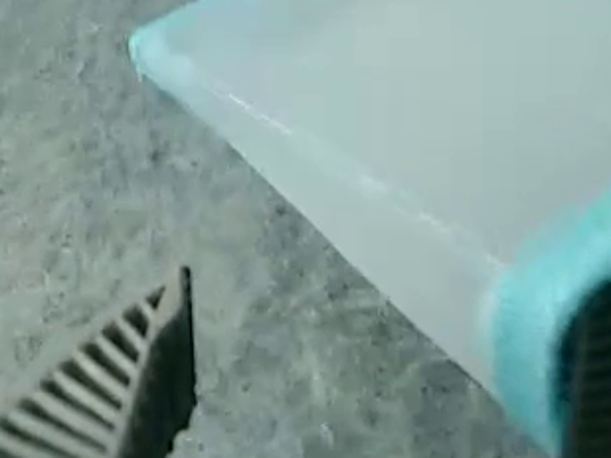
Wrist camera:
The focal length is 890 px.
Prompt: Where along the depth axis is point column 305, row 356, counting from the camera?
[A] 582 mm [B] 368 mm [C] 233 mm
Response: C

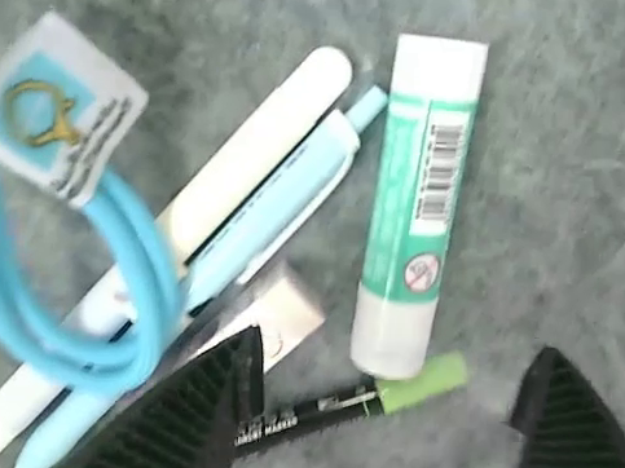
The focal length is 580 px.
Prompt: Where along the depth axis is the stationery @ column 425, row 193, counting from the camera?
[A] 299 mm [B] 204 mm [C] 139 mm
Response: C

